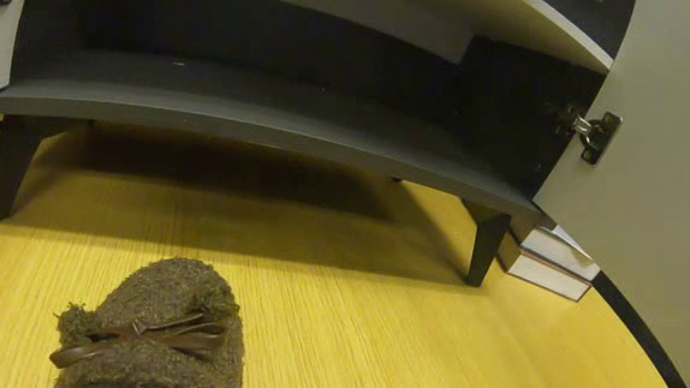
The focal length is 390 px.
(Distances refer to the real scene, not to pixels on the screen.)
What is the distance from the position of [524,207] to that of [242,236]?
0.796ft

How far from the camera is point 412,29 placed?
0.459 meters

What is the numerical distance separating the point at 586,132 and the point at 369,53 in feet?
0.900

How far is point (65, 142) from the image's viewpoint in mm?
340

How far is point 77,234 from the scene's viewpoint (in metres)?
0.233

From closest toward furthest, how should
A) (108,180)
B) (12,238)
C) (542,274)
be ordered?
(12,238) < (108,180) < (542,274)

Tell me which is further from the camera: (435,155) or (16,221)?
(435,155)

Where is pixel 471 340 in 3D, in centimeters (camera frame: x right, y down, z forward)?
(11.4, 13.6, 29.7)

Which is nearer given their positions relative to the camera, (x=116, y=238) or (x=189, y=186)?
(x=116, y=238)

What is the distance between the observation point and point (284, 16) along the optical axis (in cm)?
40.5

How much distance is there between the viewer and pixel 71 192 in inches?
10.69

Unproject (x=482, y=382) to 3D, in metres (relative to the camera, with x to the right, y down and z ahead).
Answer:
(0.114, 0.158, 0.253)

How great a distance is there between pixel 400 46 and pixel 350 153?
30.0cm

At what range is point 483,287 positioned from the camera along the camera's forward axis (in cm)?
39.1

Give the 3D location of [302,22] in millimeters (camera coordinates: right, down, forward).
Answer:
(-41, -235, 414)

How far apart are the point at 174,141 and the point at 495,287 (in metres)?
0.416

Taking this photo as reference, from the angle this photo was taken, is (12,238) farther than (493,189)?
No

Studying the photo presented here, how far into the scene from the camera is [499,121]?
41.7cm

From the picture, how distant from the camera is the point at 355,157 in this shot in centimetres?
24.6

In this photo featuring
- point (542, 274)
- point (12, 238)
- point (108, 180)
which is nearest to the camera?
point (12, 238)

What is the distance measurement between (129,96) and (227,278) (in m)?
0.155

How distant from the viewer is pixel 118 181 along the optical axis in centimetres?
30.9

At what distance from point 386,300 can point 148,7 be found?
1.413ft
